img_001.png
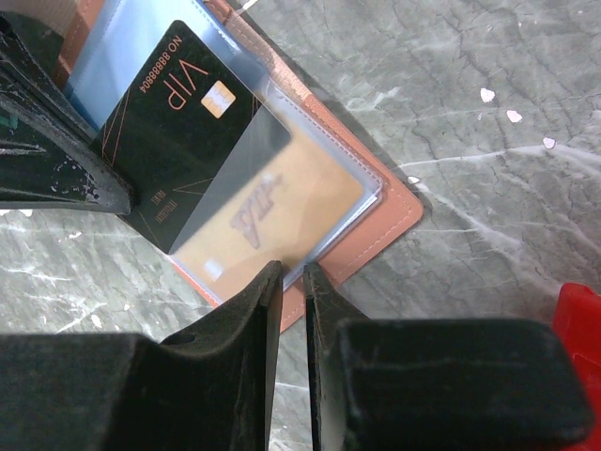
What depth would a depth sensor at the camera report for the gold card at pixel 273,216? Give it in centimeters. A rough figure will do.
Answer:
14 cm
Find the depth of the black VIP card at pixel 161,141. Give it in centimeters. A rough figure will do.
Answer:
14 cm
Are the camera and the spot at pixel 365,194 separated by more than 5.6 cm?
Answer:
Yep
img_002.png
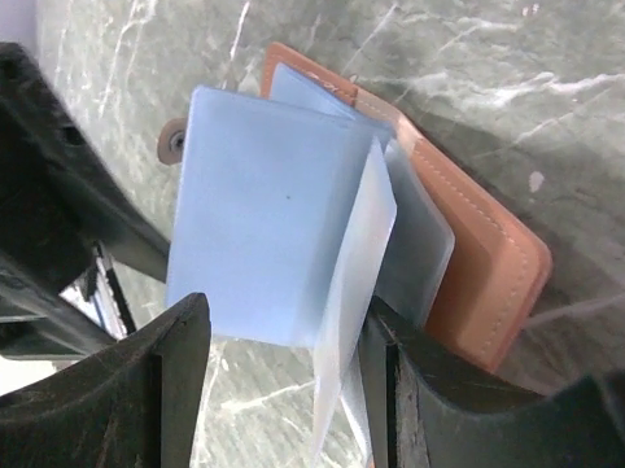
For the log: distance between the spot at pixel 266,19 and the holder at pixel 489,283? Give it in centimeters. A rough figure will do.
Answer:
16 cm
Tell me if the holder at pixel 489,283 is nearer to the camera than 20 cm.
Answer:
Yep
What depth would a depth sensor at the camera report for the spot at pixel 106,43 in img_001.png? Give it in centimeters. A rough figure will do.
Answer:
16 cm
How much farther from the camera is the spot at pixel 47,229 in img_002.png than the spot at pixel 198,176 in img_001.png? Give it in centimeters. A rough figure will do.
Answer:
7 cm
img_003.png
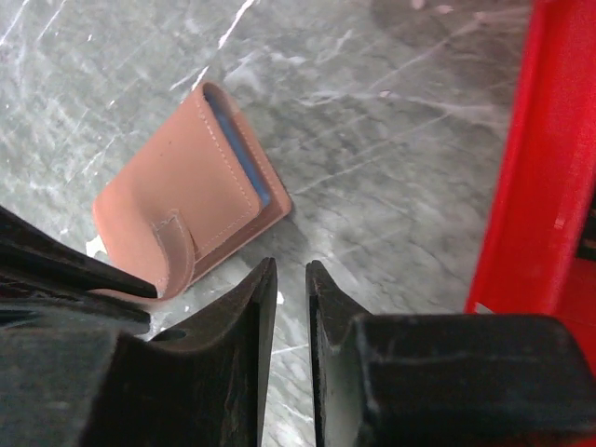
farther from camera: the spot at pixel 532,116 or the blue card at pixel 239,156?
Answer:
The blue card at pixel 239,156
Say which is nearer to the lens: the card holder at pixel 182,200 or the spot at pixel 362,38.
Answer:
The spot at pixel 362,38
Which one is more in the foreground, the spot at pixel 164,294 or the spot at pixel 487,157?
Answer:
The spot at pixel 487,157
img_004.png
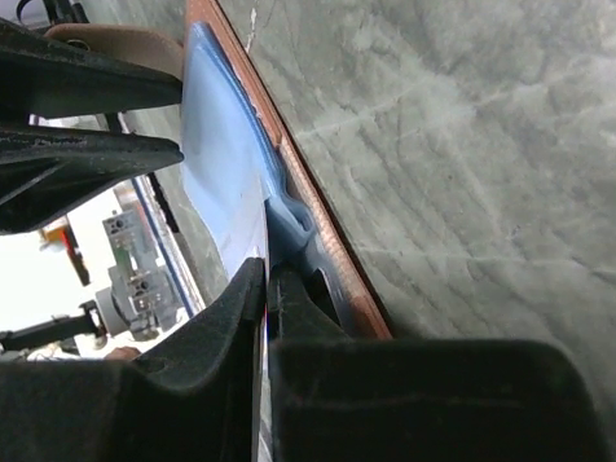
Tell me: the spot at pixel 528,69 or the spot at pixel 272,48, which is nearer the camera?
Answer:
The spot at pixel 528,69
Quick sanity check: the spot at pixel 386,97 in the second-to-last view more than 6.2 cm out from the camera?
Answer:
Yep
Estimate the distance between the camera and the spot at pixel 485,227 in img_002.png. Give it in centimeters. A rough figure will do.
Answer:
12 cm
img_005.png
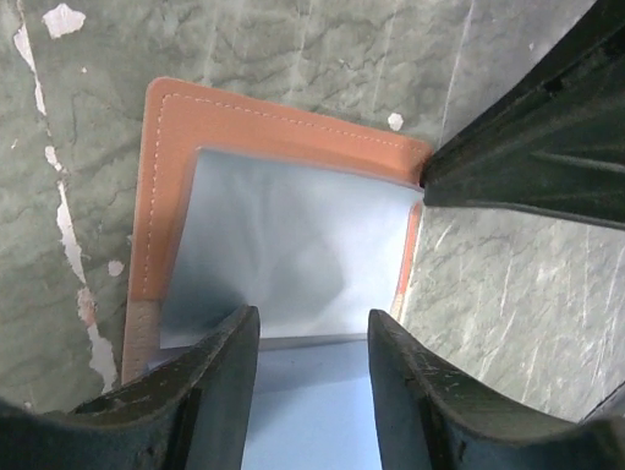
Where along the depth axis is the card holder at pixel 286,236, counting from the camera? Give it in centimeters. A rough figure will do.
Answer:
15 cm
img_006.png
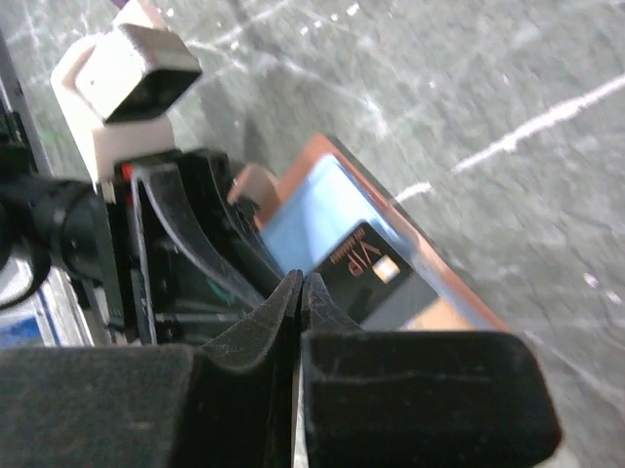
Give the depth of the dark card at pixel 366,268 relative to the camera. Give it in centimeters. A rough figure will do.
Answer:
19 cm
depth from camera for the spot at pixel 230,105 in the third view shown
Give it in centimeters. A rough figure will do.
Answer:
18 cm
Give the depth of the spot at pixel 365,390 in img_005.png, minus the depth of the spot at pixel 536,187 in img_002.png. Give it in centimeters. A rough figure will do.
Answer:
5 cm
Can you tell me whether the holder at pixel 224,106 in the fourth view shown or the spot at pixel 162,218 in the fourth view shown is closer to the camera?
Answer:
The holder at pixel 224,106 in the fourth view shown
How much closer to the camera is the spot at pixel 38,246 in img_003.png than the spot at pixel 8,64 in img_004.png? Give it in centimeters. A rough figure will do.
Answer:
2 cm
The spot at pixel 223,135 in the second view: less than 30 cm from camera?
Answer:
Yep
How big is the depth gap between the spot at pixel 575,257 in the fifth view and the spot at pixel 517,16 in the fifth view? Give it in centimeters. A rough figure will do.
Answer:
7 cm
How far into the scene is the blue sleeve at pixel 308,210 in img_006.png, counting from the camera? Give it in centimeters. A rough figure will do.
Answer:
21 cm
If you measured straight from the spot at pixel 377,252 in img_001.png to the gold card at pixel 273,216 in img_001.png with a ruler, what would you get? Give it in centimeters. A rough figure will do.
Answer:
4 cm
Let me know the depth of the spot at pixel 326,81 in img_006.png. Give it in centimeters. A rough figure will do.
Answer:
21 cm
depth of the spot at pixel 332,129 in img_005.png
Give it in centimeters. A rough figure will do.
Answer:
16 cm
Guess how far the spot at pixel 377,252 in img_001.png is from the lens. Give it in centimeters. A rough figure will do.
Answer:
14 cm
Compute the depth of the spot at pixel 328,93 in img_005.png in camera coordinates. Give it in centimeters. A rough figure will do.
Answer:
16 cm
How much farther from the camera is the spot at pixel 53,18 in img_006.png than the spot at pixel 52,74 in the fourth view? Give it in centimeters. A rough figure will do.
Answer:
18 cm
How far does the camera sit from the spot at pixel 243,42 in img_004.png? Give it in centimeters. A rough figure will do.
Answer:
13 cm
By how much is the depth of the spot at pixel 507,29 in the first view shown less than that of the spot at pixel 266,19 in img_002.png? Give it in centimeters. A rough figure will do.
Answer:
11 cm
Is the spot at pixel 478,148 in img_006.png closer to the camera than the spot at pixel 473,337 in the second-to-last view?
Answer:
Yep
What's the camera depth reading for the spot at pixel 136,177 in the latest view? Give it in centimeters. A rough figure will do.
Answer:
17 cm
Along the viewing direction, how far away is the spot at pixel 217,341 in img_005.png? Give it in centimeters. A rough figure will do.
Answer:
11 cm
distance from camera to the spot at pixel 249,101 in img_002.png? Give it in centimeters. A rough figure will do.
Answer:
16 cm
